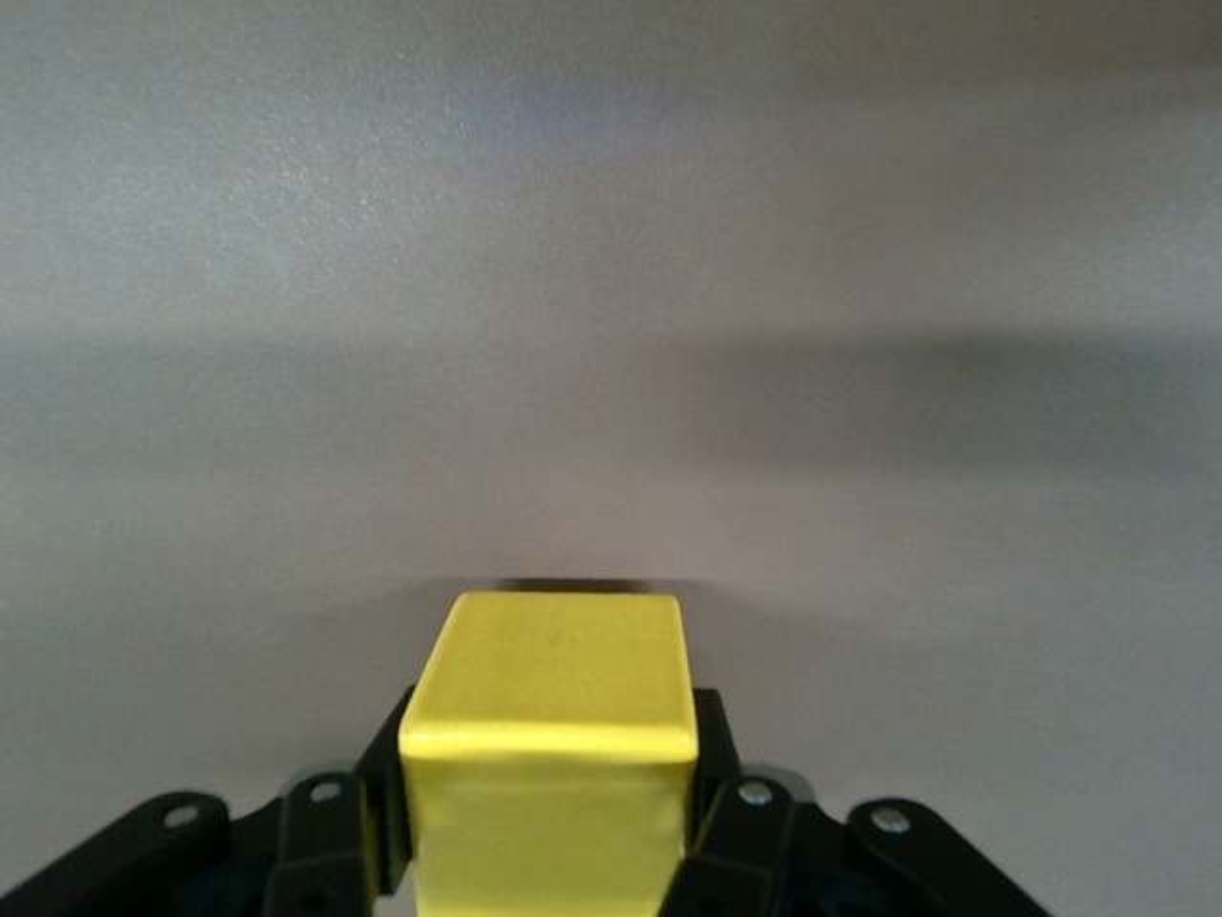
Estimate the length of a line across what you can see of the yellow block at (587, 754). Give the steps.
Real size: about 5.0 cm
Opposite edges: (401, 754), (695, 754)
Size in pixels = 695 - 401 = 294 px
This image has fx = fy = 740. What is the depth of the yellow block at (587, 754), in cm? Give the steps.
Depth = focal length * real size / size in pixels = 740 * 5.0 / 294 = 12.6 cm
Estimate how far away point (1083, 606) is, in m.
0.18
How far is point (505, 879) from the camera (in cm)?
13.2
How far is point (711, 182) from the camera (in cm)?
15.9
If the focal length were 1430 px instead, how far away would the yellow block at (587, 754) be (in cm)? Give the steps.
Depth = focal length * real size / size in pixels = 1430 * 5.0 / 294 = 24.3 cm
